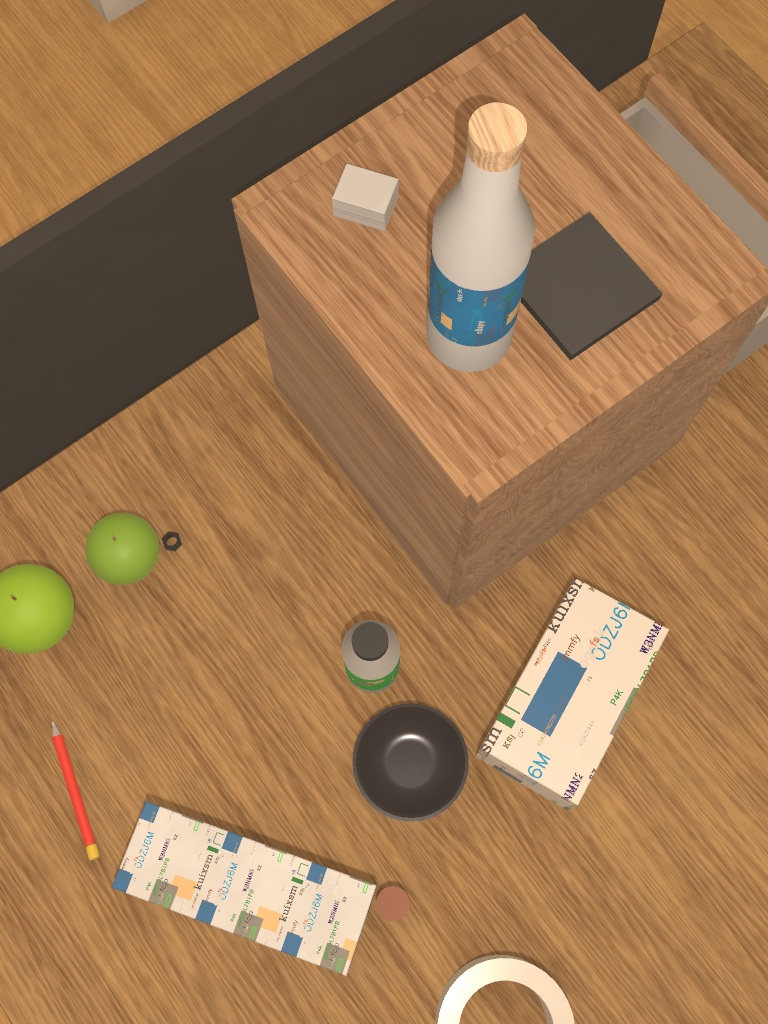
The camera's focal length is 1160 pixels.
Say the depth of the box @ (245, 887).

Roughly 932 millimeters.

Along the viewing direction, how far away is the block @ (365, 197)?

816 millimeters from the camera.

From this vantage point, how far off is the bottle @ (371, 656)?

About 939 millimeters from the camera.

